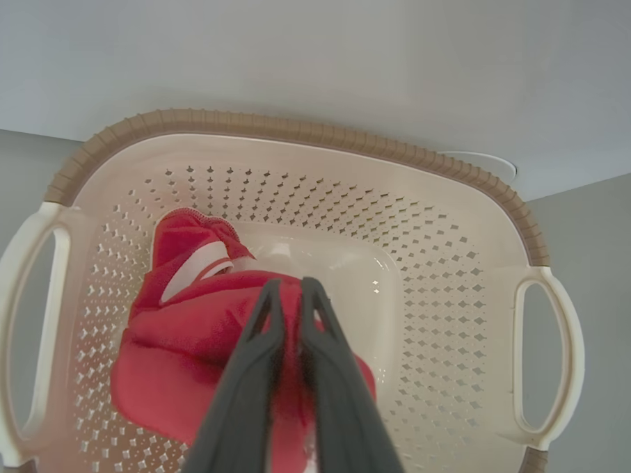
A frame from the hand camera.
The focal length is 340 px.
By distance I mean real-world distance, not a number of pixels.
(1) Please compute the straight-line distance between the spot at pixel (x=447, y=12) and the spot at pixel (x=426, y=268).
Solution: 0.16 m
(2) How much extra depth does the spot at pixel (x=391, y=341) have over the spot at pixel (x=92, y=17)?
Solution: 0.11 m
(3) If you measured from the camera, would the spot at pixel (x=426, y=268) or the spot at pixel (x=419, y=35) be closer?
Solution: The spot at pixel (x=419, y=35)
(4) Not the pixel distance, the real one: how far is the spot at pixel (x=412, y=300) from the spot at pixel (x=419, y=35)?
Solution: 0.18 m
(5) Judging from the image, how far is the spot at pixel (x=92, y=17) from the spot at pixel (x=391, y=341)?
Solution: 0.27 m
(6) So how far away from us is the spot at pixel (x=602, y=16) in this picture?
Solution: 0.15 m
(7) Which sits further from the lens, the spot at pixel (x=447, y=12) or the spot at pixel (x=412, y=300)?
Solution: The spot at pixel (x=412, y=300)
